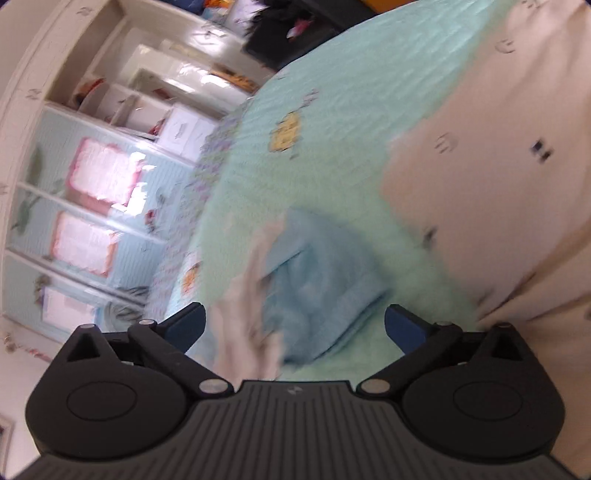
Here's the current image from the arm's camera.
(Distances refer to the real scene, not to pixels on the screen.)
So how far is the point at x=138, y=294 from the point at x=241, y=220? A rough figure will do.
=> 2337 mm
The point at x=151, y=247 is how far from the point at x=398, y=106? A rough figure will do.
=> 2395 mm
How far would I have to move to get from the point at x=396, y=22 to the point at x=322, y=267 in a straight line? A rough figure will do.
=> 261 mm
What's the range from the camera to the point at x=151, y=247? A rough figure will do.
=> 2160 mm
